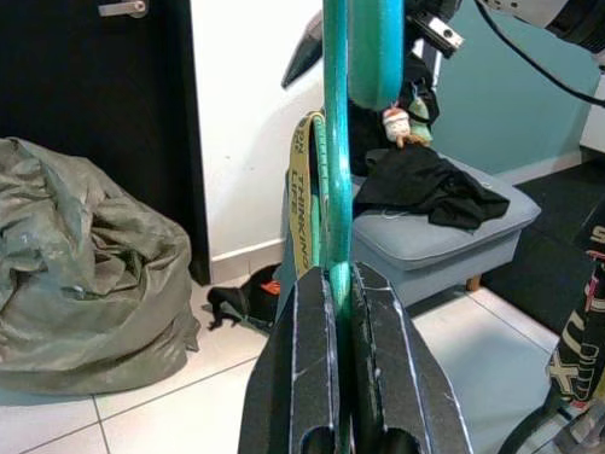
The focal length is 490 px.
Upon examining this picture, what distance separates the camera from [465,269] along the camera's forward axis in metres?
1.297

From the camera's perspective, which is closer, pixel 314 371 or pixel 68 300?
pixel 314 371

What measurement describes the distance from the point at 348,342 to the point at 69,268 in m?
0.977

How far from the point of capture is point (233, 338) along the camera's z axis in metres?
1.276

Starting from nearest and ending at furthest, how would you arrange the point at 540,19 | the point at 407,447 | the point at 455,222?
the point at 407,447, the point at 540,19, the point at 455,222

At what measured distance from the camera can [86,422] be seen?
1.035 metres

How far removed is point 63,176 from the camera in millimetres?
1016

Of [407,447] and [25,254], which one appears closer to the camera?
[407,447]

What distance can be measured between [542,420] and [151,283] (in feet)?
2.655

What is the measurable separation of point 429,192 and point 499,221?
0.216 m

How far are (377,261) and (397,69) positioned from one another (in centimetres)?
119.8

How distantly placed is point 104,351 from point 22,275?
0.729 feet

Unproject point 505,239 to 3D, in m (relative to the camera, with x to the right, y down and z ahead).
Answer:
(0.556, 0.033, 1.326)

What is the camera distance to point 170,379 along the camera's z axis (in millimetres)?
1149

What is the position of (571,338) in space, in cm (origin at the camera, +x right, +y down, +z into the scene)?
(35.9, 14.8, 64.8)

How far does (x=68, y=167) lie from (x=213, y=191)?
0.410 m

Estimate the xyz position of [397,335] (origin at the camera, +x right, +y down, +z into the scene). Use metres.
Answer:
(0.015, 0.017, 0.079)

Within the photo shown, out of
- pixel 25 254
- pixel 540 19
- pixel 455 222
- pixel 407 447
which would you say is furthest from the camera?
pixel 455 222

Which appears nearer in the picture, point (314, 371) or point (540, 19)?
point (314, 371)

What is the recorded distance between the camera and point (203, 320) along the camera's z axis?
4.312ft

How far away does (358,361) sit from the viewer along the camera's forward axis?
0.079m

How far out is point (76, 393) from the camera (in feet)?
3.448

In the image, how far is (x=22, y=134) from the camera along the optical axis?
107.3 cm
